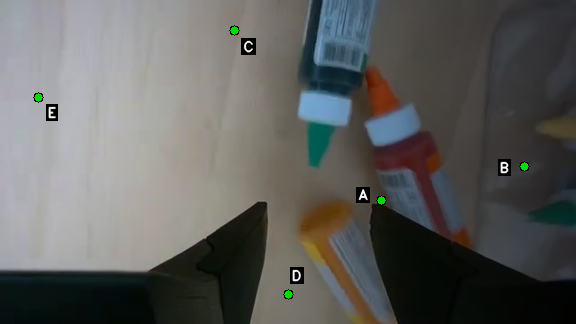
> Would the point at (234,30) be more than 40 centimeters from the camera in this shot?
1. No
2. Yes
1
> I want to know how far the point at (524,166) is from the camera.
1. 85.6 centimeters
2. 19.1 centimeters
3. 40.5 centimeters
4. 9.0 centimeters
2
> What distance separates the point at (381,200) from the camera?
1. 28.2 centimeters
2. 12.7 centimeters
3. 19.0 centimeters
3
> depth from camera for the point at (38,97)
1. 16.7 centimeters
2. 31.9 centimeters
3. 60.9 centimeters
1
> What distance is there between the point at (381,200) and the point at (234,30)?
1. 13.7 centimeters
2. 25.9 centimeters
1
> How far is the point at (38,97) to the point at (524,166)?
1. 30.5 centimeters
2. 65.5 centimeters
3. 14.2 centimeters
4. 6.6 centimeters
1
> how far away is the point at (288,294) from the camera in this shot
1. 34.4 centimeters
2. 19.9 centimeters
2
